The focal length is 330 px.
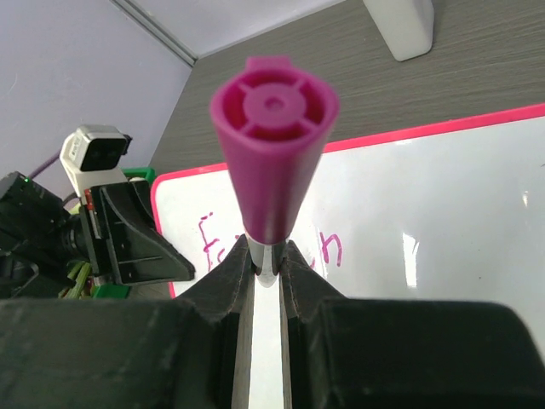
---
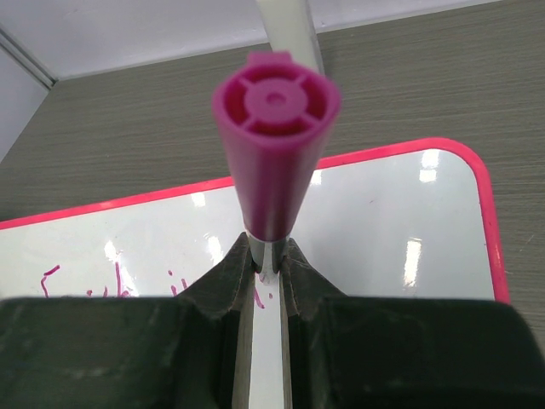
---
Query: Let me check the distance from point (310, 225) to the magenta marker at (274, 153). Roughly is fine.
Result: Approximately 0.15m.
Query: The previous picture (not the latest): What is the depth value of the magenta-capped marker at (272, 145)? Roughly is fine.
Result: The magenta-capped marker at (272, 145) sits about 0.05m away.
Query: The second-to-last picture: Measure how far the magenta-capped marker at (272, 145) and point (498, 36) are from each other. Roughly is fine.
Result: Roughly 0.43m.
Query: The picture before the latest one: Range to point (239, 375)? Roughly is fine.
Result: Roughly 0.07m.
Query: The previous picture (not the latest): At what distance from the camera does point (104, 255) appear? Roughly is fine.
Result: 0.32m, roughly.
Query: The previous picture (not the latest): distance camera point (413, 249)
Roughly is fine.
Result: 0.18m or so.
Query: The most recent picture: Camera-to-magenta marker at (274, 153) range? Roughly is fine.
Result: About 0.05m from the camera.
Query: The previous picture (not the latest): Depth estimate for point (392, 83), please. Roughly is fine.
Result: Estimated at 0.42m.
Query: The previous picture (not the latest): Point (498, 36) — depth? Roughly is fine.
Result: Roughly 0.35m.
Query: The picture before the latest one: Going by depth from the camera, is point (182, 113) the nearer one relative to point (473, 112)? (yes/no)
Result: No.
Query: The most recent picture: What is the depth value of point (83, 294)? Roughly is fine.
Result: 0.22m or so.
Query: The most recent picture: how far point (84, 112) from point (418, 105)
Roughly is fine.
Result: roughly 0.59m
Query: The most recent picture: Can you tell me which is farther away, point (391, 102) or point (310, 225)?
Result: Point (391, 102) is farther.
